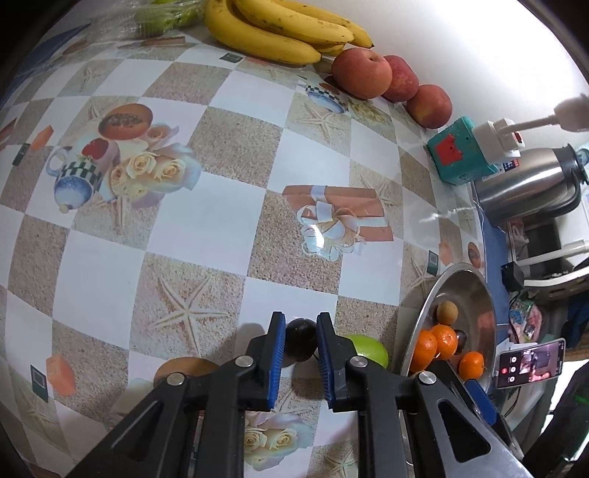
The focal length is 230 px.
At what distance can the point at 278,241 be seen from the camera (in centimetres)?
14.9

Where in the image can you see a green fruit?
(370, 348)

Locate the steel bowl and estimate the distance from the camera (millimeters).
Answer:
[423,316], 149 millimeters

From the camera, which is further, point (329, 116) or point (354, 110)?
point (354, 110)

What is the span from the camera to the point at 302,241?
156mm

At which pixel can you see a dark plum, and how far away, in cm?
[300,339], 12.1 cm

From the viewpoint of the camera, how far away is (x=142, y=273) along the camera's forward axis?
111mm

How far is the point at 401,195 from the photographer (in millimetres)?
209

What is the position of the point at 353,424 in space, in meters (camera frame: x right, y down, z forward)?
(0.046, 0.137, 0.146)

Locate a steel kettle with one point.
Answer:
(530, 185)

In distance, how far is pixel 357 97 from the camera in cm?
22.3

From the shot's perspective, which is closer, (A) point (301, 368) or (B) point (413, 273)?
(A) point (301, 368)

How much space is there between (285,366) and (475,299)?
0.254m

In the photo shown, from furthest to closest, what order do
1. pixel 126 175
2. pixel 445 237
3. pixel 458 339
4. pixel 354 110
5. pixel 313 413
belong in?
pixel 445 237, pixel 354 110, pixel 458 339, pixel 313 413, pixel 126 175

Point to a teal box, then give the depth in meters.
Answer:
[459, 154], 0.221 meters

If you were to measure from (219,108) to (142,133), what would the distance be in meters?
0.065

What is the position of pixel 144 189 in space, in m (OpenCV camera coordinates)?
(-0.101, -0.046, 0.118)

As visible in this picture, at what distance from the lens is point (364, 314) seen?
168 millimetres

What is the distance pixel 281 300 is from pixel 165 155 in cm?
13.0

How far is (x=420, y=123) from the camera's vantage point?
0.272 m

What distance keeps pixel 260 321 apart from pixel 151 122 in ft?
0.559

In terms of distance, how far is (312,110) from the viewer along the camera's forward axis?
183 millimetres
